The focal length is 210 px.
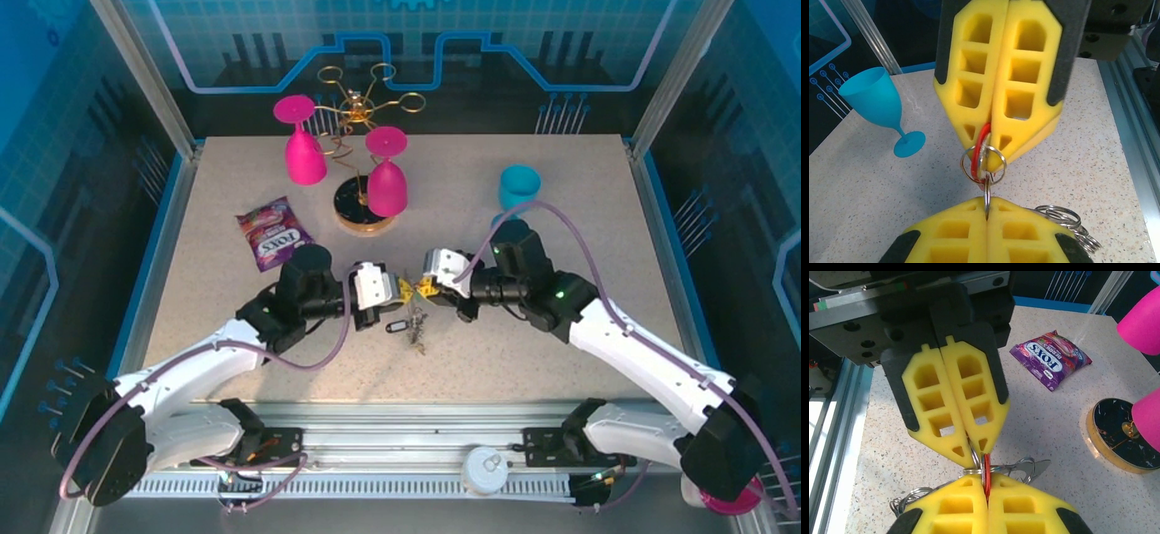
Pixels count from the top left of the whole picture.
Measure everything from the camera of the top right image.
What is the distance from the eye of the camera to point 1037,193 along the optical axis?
313mm

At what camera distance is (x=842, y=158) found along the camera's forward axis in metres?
0.500

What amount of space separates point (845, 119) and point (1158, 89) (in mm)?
757

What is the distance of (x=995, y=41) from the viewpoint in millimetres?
76

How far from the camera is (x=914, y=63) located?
801 millimetres

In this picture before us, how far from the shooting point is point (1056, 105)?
0.237ft

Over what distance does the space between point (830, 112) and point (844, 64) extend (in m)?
0.157

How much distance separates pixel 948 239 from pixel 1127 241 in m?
0.270

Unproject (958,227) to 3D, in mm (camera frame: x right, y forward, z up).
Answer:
(-9, 72, -33)

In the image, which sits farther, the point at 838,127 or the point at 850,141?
the point at 838,127

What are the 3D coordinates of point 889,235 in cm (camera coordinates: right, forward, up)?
(-14.6, 32.7, -16.2)

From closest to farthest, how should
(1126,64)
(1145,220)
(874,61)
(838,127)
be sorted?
(1145,220)
(1126,64)
(838,127)
(874,61)

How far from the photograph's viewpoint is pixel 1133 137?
34.6 centimetres

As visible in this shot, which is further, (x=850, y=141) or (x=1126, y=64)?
(x=850, y=141)

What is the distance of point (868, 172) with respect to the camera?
0.442 metres

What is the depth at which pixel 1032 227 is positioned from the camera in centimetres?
7.0

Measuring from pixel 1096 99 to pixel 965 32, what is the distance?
40.4cm

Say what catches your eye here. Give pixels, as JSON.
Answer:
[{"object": "thin silvery keyring", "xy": [987, 192]}]
